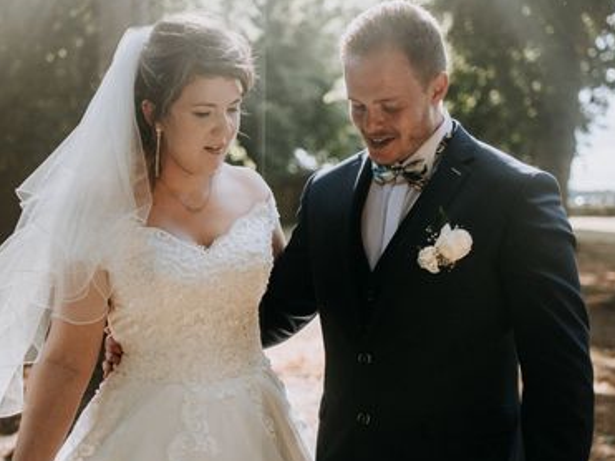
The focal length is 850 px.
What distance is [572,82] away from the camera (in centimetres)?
1690

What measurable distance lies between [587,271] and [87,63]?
41.8 feet

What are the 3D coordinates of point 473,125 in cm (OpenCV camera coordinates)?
(472, -300, 2430)

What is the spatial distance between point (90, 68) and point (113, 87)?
8.91 m

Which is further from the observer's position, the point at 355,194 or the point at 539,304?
the point at 355,194

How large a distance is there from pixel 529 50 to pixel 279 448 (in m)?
15.0

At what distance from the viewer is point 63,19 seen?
37.8 feet

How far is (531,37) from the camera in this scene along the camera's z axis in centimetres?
1571

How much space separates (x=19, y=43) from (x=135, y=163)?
939 centimetres

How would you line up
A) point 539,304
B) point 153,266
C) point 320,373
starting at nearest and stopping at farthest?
point 539,304 → point 153,266 → point 320,373

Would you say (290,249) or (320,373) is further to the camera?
(320,373)

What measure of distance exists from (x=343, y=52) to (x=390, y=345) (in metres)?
0.99

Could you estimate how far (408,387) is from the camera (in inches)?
104

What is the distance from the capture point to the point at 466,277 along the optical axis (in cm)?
262

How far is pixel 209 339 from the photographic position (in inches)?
119

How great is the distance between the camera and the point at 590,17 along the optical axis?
15234 millimetres

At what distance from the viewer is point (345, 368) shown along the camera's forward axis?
9.21ft

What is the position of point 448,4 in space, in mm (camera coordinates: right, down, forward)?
(2721, -4372, 16505)

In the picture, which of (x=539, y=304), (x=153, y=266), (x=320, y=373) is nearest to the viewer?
(x=539, y=304)

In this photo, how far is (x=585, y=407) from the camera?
240 cm

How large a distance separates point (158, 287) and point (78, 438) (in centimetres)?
62

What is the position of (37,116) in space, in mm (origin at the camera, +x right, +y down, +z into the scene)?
(-3703, -1555, 11542)

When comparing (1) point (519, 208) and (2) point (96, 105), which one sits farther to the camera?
(2) point (96, 105)
